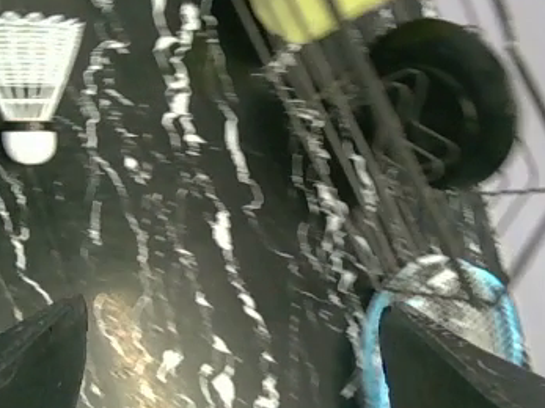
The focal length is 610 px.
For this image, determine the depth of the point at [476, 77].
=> ~47.4 centimetres
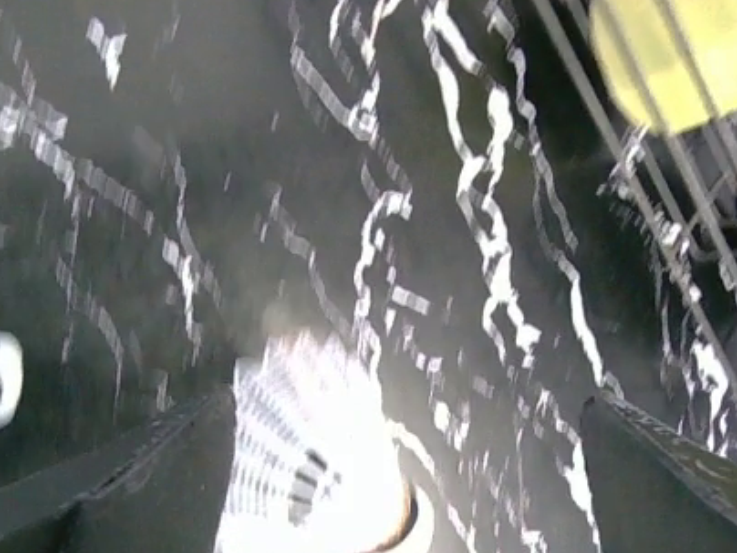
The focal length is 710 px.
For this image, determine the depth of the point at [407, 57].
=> ~27.9 centimetres
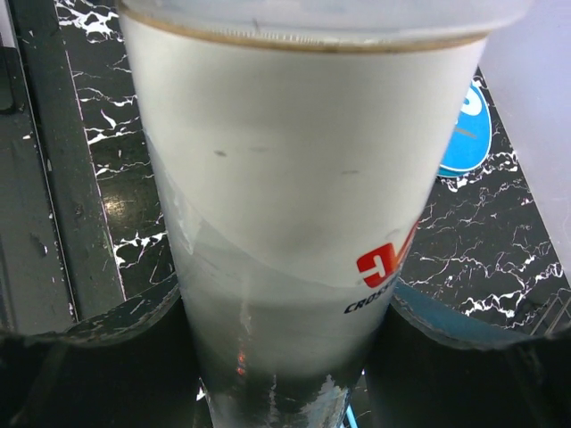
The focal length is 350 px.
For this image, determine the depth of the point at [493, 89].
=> ~67.4 centimetres
